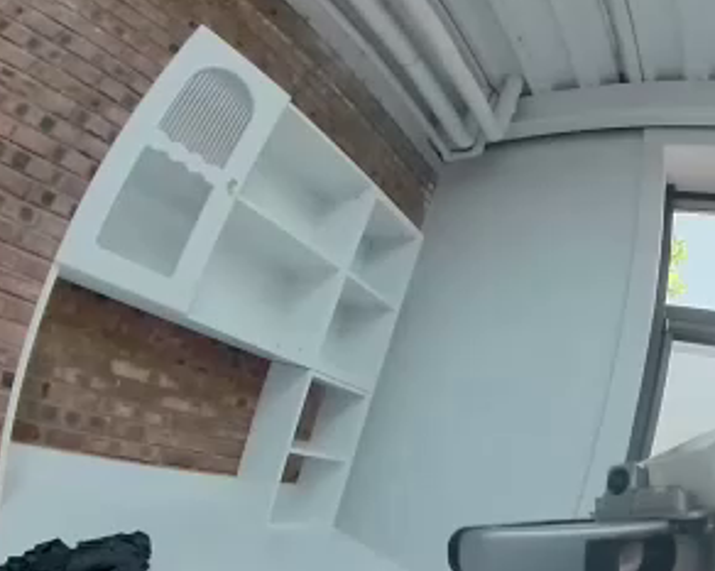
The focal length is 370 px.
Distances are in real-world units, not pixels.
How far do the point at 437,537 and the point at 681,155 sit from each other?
2.017 meters

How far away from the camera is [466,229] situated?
6.099 feet

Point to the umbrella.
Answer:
(69, 567)

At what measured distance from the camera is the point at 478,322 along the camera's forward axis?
152.7cm

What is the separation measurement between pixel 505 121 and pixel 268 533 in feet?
6.632

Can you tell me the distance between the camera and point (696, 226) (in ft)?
4.599

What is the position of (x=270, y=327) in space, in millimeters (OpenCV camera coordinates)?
(-308, 139, 1311)

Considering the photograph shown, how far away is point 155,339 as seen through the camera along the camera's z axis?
3.604ft

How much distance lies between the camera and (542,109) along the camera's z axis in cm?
178.3

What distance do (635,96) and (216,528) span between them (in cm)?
240.6

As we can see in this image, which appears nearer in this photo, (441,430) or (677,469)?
(677,469)

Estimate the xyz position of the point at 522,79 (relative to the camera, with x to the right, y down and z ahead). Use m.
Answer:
(0.828, -1.160, 1.871)

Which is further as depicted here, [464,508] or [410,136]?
[410,136]

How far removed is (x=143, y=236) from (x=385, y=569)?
1.083m

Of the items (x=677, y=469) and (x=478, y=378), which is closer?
(x=677, y=469)

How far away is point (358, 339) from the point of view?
4.773 feet

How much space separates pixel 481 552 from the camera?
0.422 ft

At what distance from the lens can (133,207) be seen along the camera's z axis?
791 millimetres
